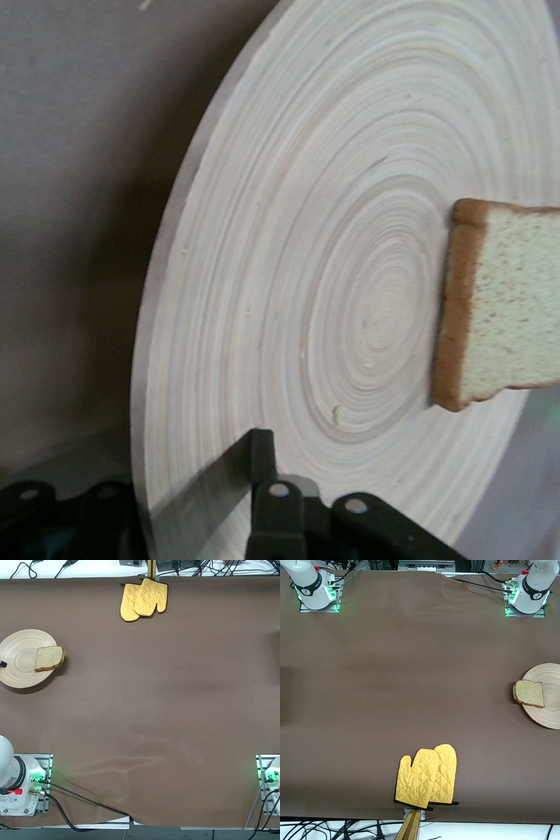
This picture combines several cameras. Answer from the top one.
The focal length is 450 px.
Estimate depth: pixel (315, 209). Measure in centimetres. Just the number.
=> 15.8
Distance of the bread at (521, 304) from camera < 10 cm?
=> No
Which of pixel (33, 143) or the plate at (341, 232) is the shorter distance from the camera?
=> pixel (33, 143)
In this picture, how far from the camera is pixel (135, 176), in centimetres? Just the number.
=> 13.0
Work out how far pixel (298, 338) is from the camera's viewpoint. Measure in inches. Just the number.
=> 6.7
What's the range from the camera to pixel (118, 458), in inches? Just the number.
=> 5.6
